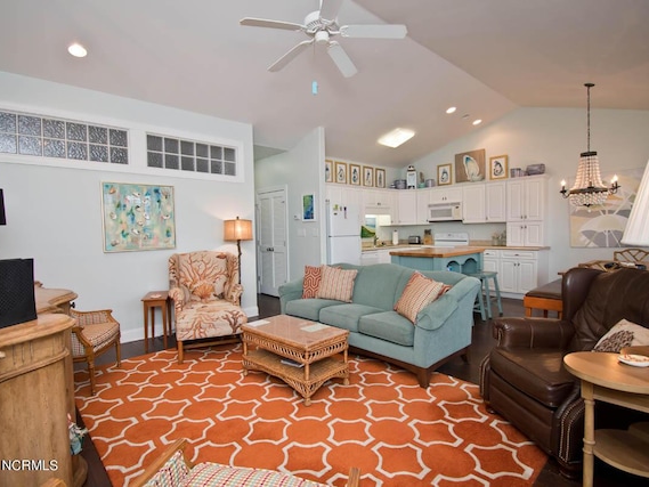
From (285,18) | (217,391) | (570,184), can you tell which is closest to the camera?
(217,391)

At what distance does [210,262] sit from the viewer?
4.48 metres

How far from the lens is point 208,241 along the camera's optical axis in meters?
4.83

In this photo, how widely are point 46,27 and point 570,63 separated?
5.12 meters

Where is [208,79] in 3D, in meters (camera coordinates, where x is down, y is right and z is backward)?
(-1.85, -1.31, -4.03)

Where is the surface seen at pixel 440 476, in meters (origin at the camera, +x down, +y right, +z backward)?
(1.21, 0.60, -1.87)

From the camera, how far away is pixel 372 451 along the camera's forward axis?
6.85 ft

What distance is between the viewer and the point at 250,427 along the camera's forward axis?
2.35 m

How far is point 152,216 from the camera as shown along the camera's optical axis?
4.34m

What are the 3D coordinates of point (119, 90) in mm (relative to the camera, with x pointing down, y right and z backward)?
(-1686, -2264, -3934)

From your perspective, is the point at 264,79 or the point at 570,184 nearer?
the point at 264,79

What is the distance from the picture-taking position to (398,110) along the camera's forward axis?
5670 millimetres

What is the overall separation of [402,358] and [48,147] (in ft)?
13.3

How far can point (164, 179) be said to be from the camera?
14.6 ft

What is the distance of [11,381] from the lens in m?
1.36

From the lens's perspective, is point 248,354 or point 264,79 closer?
point 248,354

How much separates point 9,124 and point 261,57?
2567mm

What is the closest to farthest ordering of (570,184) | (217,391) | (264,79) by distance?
(217,391)
(264,79)
(570,184)

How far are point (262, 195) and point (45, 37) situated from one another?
163 inches

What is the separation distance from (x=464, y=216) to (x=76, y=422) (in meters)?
6.69

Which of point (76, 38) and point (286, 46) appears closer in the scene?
point (76, 38)

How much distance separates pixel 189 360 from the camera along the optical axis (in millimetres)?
3559

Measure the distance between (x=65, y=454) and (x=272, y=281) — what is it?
5236 mm
